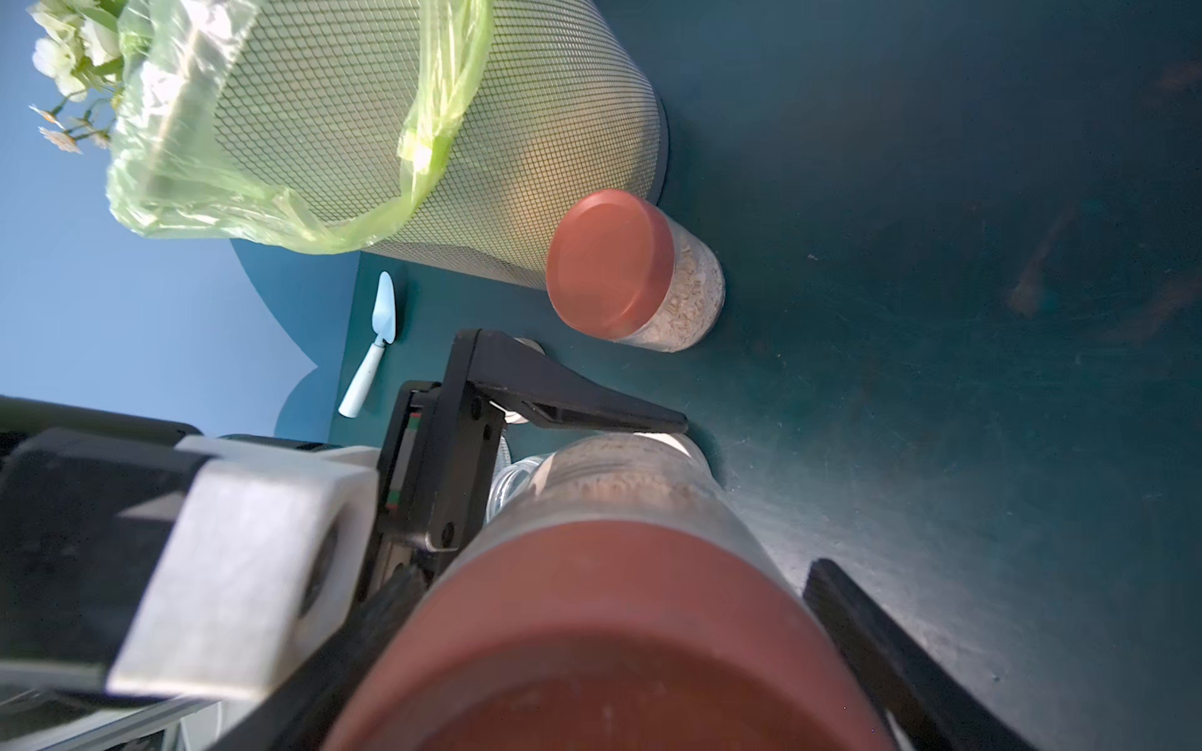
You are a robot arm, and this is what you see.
toward the green plastic bag at pixel (181, 191), the camera-relative depth direction for the lid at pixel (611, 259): closer
If the green plastic bag at pixel (181, 191) were picked up and set down at the jar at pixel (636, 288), it would have traveled across the image to the right.
Seen from the camera, the offset of the jar at pixel (636, 288) from the lid at pixel (611, 259) is 1.3cm right, 1.7cm down and 1.0cm back.
